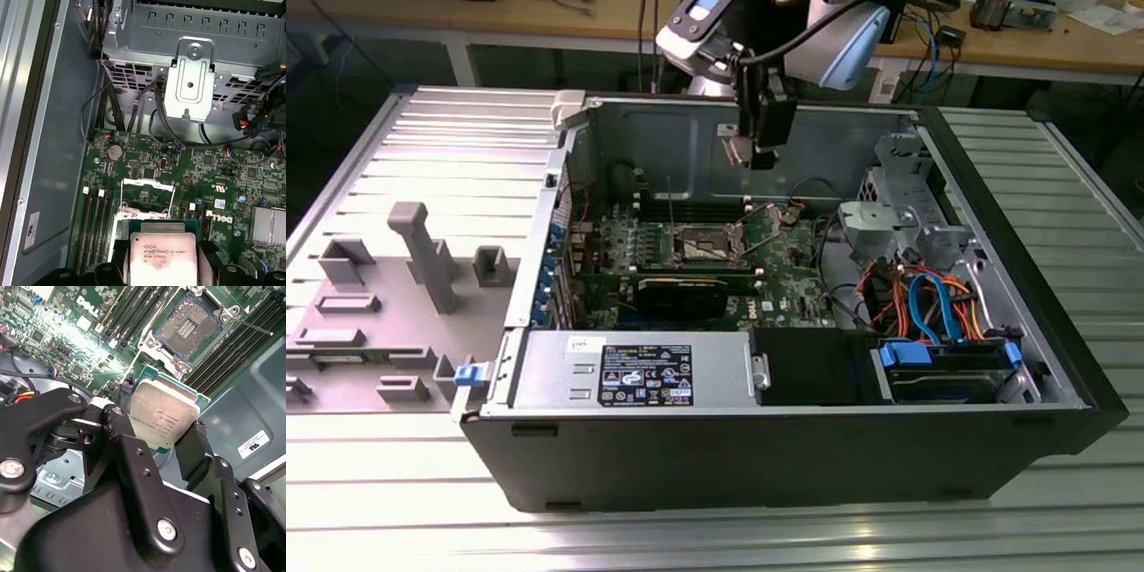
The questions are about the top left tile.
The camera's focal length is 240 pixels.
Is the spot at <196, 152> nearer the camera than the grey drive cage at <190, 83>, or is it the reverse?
That would be the grey drive cage at <190, 83>.
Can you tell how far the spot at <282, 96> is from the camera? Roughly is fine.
Maybe 0.24 meters.
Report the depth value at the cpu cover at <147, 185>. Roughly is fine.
About 0.31 meters.
